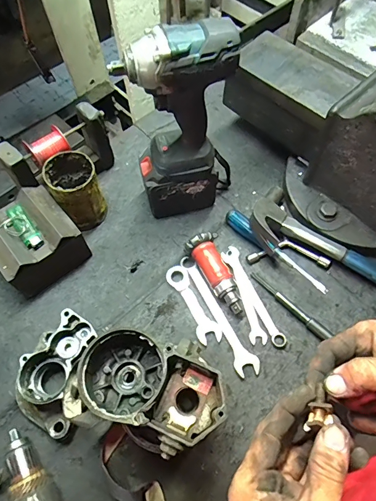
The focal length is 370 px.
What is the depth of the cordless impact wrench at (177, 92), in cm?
52.6
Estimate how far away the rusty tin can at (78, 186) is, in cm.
59.4
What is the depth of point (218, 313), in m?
0.554
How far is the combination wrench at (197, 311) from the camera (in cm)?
56.2
